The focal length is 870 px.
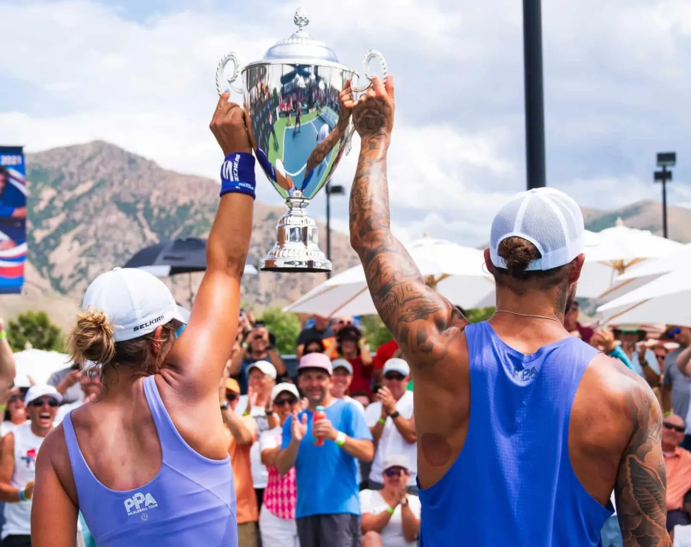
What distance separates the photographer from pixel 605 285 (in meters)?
12.6

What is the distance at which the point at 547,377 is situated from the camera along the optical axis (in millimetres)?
2148

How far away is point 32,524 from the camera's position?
2.32 meters

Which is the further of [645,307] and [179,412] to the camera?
[645,307]

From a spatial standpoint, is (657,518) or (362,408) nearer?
(657,518)

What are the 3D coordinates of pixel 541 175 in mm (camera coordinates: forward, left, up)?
(4332, -972, 489)

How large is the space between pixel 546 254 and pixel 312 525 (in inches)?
198

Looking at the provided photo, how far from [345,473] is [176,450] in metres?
4.74

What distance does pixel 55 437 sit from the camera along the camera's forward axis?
2342mm

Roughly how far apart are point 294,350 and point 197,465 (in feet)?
144

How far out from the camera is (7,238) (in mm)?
12539

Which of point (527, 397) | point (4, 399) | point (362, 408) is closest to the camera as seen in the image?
point (527, 397)

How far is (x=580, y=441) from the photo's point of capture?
2.12 meters

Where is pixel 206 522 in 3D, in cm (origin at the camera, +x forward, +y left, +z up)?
(228, 36, -65)

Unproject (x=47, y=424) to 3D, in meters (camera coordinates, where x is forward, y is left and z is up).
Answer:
(7.68, 2.62, -1.33)

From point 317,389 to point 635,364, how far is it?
479cm

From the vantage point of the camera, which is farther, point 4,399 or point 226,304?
point 4,399

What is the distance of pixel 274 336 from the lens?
10164mm

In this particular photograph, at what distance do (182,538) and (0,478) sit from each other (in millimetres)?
5831

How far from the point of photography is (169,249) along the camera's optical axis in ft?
40.2

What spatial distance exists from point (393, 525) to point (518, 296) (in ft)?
16.0

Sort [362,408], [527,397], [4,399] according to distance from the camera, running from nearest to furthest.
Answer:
[527,397]
[4,399]
[362,408]

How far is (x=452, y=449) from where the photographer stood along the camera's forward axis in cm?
220
